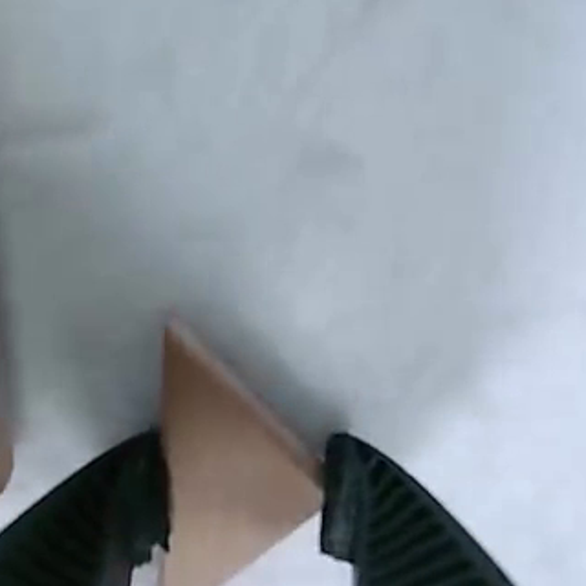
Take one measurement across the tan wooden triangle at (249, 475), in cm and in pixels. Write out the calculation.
True size ≈ 2.2 cm
Endpoints: (168, 475), (318, 476)
Size in pixels = √((318 - 168)² + (476 - 475)²) = 150 px
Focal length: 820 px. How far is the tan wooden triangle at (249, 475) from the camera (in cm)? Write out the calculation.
Depth = focal length · true size / size in pixels = 820 · 2.2 / 150 = 12.0 cm
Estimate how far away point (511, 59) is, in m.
0.105
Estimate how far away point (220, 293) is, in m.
0.115
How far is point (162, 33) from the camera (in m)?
0.103
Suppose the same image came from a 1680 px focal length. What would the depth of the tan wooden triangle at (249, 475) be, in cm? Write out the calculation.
Depth = focal length · true size / size in pixels = 1680 · 2.2 / 150 = 24.6 cm
